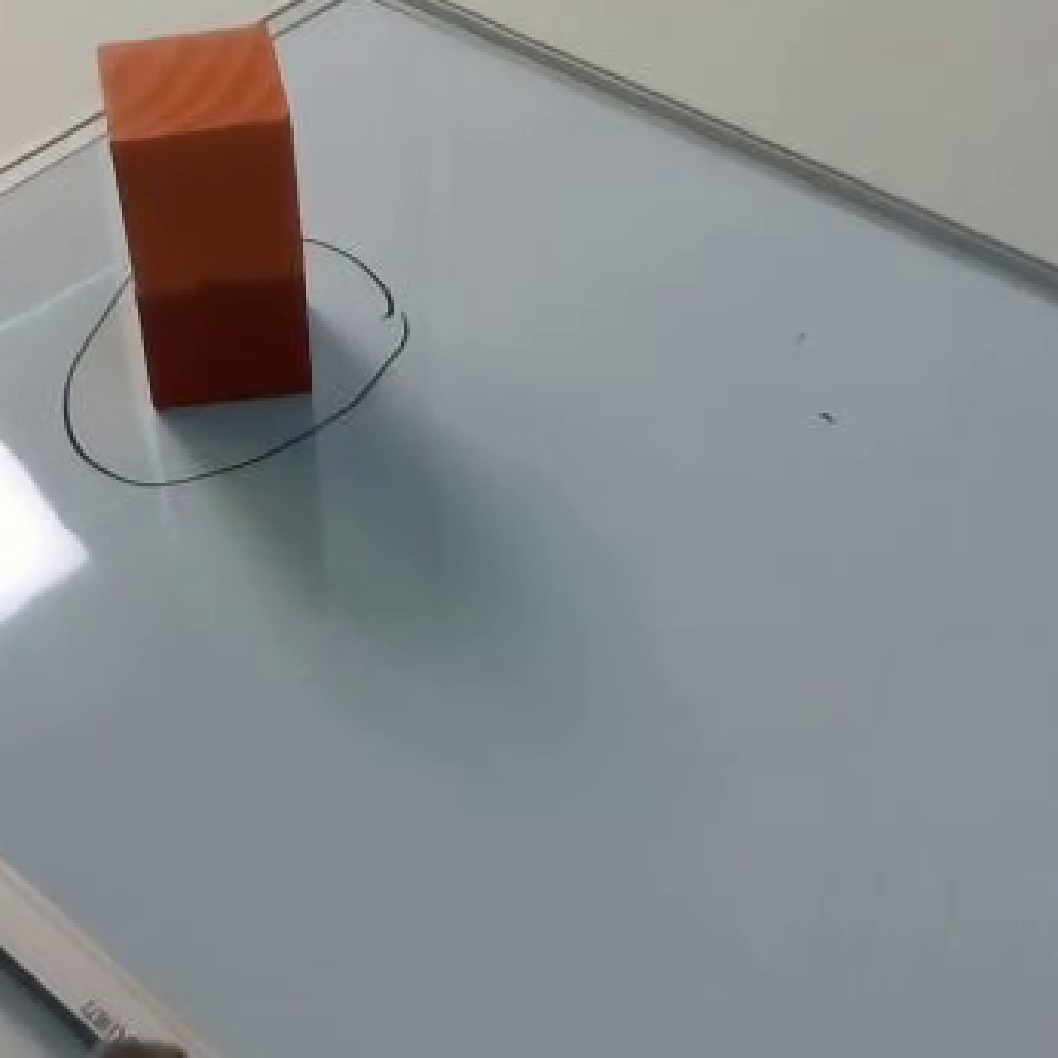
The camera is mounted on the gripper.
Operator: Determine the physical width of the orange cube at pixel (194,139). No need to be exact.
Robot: approx. 5 centimetres
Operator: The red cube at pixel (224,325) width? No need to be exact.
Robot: approx. 5 centimetres
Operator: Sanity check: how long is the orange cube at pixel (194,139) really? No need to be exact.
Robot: approx. 11 centimetres
